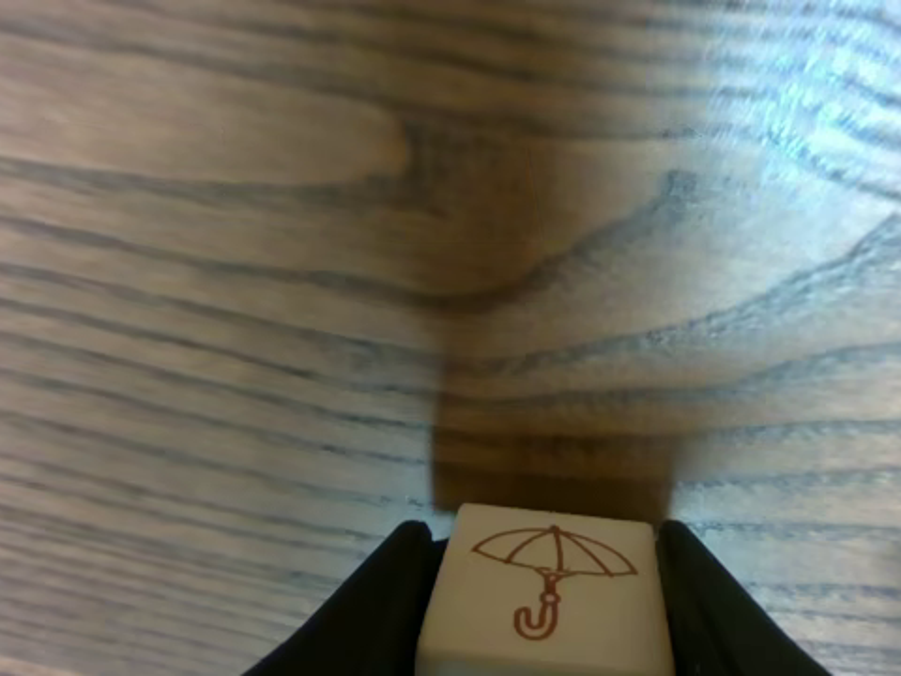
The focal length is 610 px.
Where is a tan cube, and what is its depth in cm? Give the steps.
Position in the image: (549, 594)
Endpoints: (434, 590), (659, 590)
Size in the image = 659 - 434 = 225 px
Actual size ≈ 2.9 cm
Depth = focal length × actual size / size in the image = 610 × 2.9 / 225 = 7.9 cm
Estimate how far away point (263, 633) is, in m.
0.118
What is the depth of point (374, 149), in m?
0.084
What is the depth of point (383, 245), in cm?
8.8
